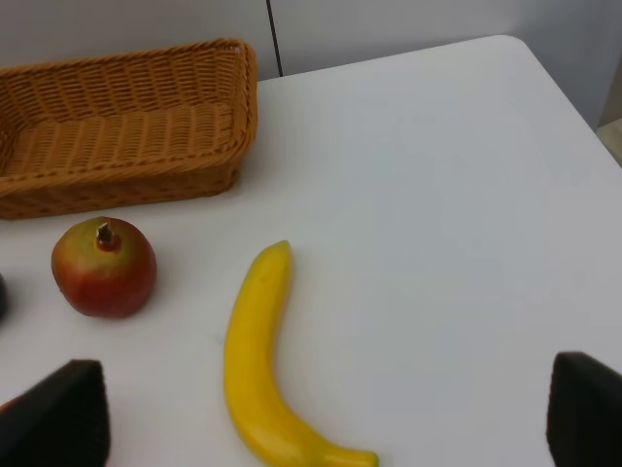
1. If a robot correctly reported which side of the banana the red fruit near column 104, row 268 is on, what did it report, left or right?
left
2. Is a rightward move in the image the correct choice for getting from the banana to the red fruit near column 104, row 268?
no
